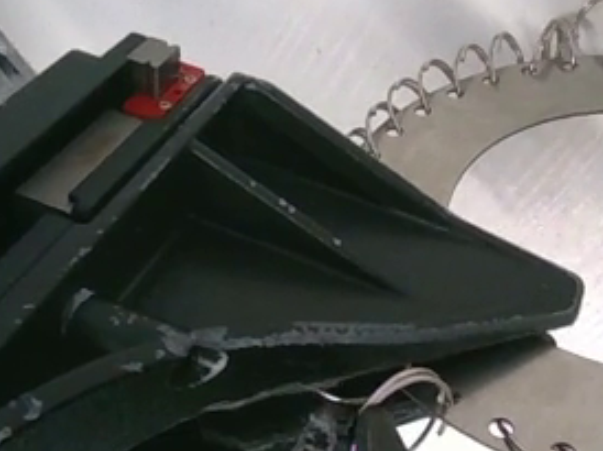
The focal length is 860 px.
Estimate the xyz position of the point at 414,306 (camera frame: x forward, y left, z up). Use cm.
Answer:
(14.9, -2.0, -1.4)

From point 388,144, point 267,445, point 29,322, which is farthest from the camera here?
point 388,144

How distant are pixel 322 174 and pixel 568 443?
0.225 ft

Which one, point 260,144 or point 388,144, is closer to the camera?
point 260,144

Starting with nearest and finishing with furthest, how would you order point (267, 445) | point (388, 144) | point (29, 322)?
point (29, 322) < point (267, 445) < point (388, 144)

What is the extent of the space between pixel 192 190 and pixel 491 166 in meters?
0.141

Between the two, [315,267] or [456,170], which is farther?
[456,170]

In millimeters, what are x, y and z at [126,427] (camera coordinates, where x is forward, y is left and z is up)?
(125, 26, -30)

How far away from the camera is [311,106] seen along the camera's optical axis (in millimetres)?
306

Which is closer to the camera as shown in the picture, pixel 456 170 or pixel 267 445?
pixel 267 445

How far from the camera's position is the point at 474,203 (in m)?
0.277

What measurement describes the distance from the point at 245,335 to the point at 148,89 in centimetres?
5.3

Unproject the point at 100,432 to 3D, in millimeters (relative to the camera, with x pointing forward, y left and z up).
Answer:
(122, 29, -30)

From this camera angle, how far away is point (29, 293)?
0.122 metres

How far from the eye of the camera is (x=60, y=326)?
12.6 cm

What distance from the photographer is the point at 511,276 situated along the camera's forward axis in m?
0.158

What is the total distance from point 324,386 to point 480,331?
0.096 feet

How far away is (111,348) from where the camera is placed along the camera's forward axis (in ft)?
0.401

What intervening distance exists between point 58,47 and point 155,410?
0.280m

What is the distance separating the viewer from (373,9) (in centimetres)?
28.4

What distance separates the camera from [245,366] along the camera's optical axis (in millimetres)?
134

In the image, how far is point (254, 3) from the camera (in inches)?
12.26

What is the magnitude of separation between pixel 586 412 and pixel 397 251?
0.045m
